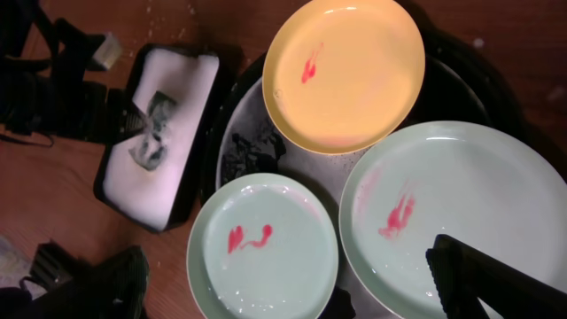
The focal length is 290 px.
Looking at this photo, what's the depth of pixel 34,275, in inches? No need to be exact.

approx. 22 inches

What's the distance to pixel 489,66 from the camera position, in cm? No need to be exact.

approx. 29 centimeters

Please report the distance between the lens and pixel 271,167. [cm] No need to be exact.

approx. 37 centimeters

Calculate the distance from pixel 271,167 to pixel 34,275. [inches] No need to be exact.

approx. 22 inches

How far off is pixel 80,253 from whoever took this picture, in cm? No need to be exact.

approx. 52 centimeters

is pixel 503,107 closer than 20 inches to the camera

yes

